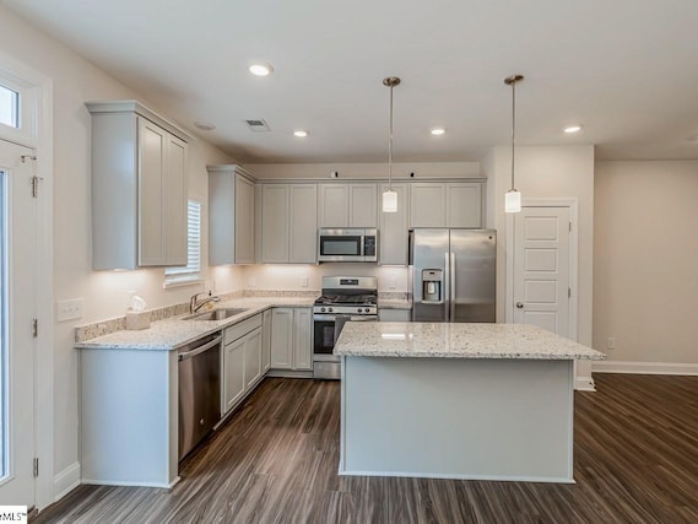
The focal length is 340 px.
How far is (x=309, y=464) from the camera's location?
8.27 feet

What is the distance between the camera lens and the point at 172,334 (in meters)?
2.57

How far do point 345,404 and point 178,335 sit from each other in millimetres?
1314

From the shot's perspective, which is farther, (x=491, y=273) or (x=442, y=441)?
(x=491, y=273)

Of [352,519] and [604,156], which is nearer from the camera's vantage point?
[352,519]

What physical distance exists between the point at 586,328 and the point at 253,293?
172 inches

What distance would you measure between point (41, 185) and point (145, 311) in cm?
112

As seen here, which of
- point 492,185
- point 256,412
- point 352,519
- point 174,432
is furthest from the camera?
point 492,185

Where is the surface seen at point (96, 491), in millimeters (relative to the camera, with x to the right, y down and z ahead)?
(-1627, 1484, 2260)

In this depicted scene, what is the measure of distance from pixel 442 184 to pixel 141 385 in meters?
3.83

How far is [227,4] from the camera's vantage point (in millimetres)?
1834

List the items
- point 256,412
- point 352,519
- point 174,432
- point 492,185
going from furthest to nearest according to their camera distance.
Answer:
point 492,185 → point 256,412 → point 174,432 → point 352,519

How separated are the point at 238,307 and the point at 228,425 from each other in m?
1.27

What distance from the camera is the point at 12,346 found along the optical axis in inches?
76.4

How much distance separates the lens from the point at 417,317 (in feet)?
12.9

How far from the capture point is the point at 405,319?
13.5ft

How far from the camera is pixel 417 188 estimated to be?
4448 millimetres

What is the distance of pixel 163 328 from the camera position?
2.79 meters

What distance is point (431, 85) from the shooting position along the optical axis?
8.55ft

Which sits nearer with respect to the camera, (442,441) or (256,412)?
(442,441)

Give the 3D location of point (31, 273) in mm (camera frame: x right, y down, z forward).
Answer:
(-1832, 64, 2038)

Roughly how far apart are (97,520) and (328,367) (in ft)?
8.27

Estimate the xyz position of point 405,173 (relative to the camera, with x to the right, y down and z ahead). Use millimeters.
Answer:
(816, -1260, 4785)
